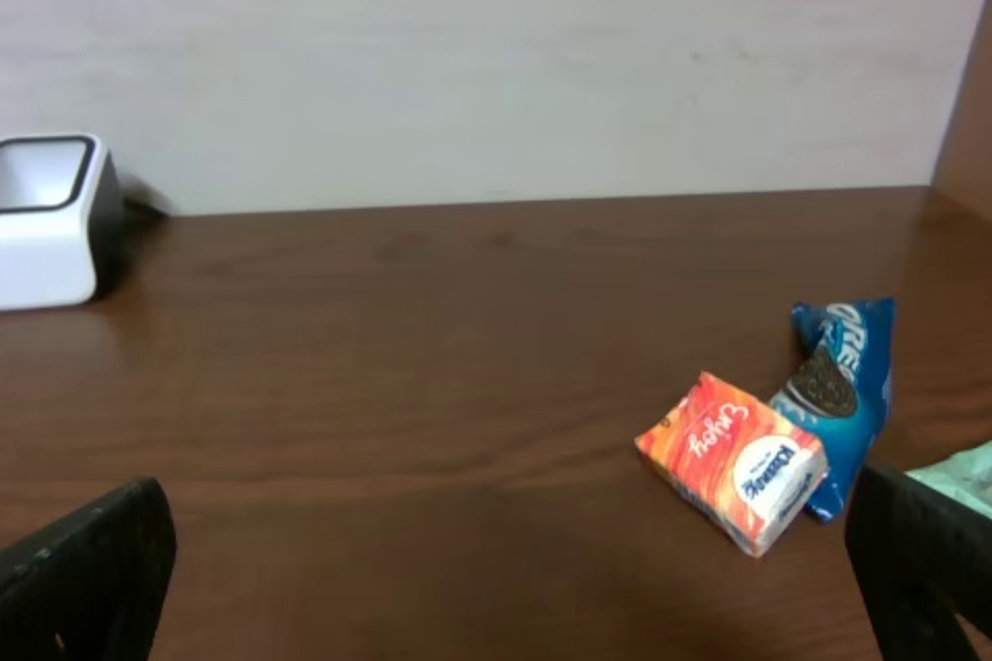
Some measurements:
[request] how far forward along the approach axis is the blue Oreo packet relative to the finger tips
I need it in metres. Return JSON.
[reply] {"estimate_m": 0.269}
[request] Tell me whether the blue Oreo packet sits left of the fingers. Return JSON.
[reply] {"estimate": false}
